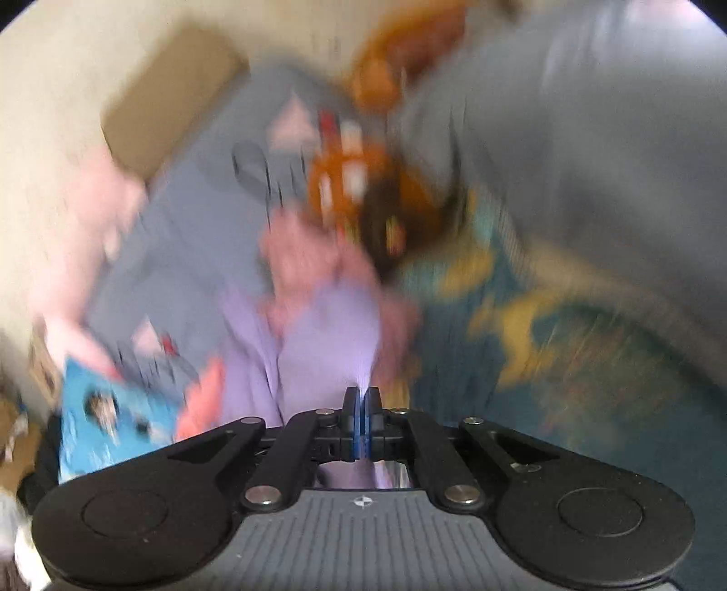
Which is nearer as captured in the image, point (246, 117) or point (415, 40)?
point (415, 40)

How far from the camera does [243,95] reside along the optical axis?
1.830 feet

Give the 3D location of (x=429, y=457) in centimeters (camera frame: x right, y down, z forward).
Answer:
(1.5, 3.1, 7.0)

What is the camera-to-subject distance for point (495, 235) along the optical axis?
36.2 cm

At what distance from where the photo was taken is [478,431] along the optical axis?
0.270 feet

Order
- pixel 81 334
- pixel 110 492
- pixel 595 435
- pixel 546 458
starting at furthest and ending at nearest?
1. pixel 81 334
2. pixel 595 435
3. pixel 546 458
4. pixel 110 492

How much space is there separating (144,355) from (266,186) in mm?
533

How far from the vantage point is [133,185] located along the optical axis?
0.625 meters

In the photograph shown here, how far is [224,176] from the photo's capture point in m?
0.609

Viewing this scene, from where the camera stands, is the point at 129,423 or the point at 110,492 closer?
the point at 110,492

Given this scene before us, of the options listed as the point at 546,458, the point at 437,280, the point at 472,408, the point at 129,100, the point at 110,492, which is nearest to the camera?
the point at 110,492

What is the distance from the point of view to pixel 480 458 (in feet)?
0.240

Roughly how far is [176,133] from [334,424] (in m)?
0.775

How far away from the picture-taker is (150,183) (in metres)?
0.635

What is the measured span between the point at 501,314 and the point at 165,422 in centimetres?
77.0

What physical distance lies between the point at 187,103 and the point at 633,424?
2.846ft

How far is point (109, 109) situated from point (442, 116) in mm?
824

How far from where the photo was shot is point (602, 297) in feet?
0.693

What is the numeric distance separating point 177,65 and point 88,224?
1.451ft

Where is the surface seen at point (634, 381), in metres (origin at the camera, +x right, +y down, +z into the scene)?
(0.170, 0.039, 0.160)

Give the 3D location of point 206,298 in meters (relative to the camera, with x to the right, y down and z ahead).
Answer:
(-0.340, -0.045, 0.685)

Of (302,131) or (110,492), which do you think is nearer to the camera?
(110,492)

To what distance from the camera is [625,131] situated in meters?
0.120
